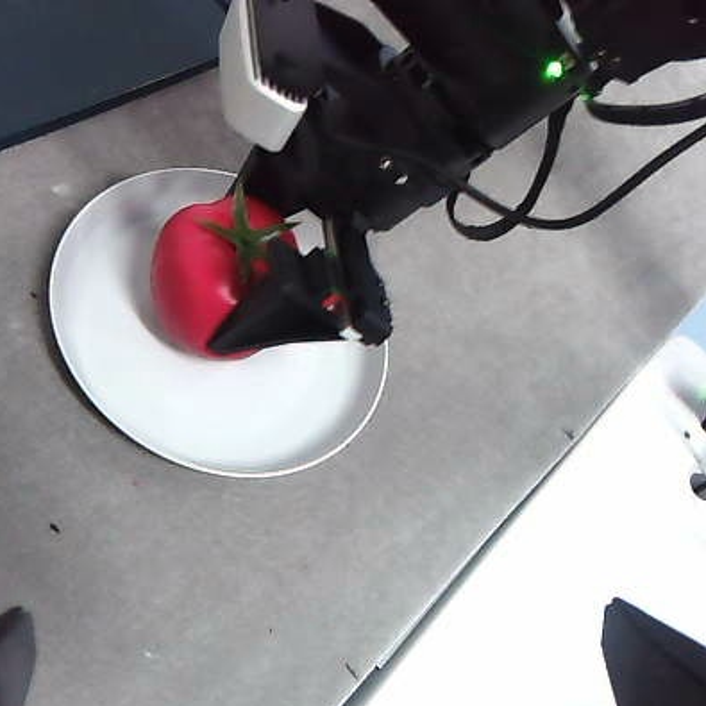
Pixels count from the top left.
**Please state whether the tomato at pixel (197,272) is down or up from the plate at pixel (254,420) in the image frame.**
up

**Please indicate whether the robot's gripper is to the left or right of the tomato at pixel (197,272) in the image.**
right

**In the camera view, which horizontal direction from the plate at pixel (254,420) is the gripper in?**
right

